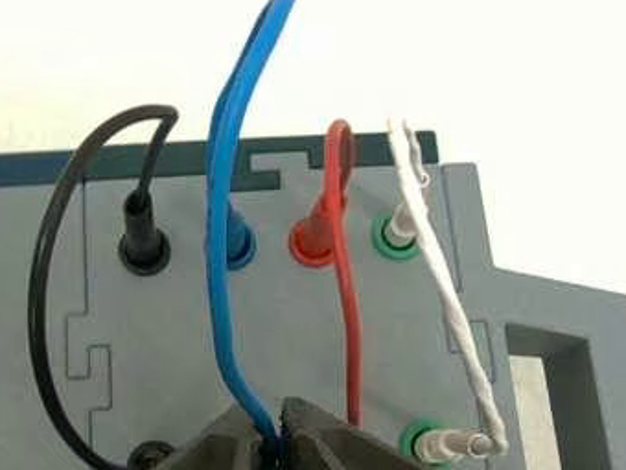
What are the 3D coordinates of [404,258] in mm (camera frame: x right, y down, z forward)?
(24, 7, 217)

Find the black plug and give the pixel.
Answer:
[150, 456]

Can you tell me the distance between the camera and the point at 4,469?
0.605 feet

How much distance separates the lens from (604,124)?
0.343m

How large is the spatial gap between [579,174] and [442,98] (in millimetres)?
63

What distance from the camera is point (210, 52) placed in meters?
0.328

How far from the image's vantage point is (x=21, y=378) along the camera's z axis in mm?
192

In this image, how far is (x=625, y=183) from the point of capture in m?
0.336

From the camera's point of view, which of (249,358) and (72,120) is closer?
(249,358)

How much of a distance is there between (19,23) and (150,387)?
196 mm

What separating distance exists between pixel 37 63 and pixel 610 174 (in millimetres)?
238

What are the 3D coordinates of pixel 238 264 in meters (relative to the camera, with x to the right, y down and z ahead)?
(-0.020, 0.008, 0.207)

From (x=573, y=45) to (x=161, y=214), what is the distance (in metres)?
0.221

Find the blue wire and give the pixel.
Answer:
(221,146)

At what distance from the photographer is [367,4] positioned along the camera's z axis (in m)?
0.347

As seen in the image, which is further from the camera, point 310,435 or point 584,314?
point 584,314

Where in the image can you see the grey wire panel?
(177, 338)

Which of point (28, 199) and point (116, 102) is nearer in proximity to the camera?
point (28, 199)

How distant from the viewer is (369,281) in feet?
0.700

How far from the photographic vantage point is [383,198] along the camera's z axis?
22.2 cm
